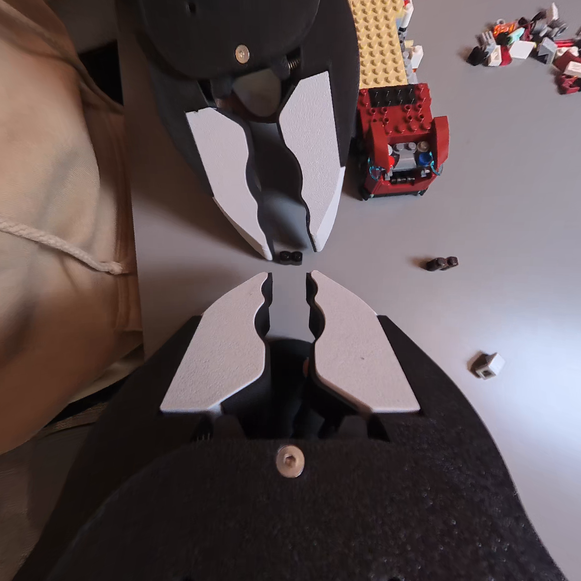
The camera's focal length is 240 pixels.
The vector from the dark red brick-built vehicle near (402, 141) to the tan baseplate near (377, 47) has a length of 9.1 cm.
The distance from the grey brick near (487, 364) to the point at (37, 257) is 29.4 cm.
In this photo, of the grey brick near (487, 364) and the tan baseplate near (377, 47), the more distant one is the tan baseplate.
